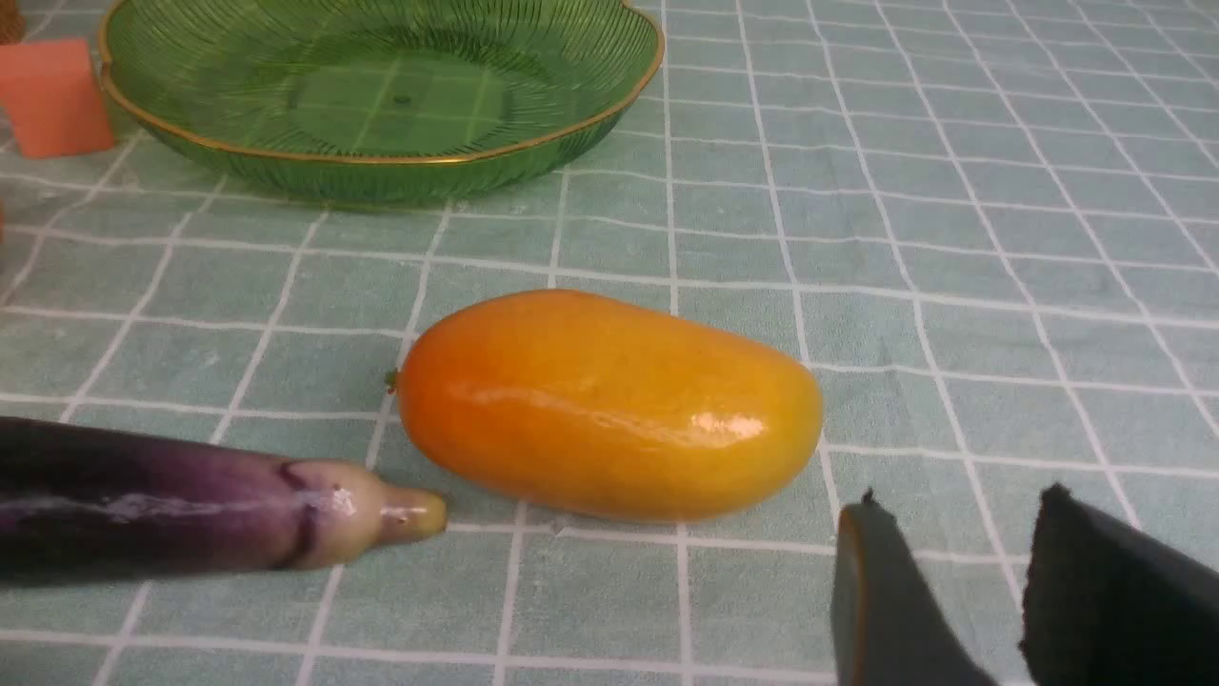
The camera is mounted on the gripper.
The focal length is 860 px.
If you stood facing the lens, would the mango at column 611, row 411 be on your right compared to the eggplant at column 129, row 506?
(A) yes (B) no
(B) no

To guide a person at the camera from the mango at column 611, row 411 to the eggplant at column 129, row 506, do I say go right or left?
(A) left (B) right
(A) left

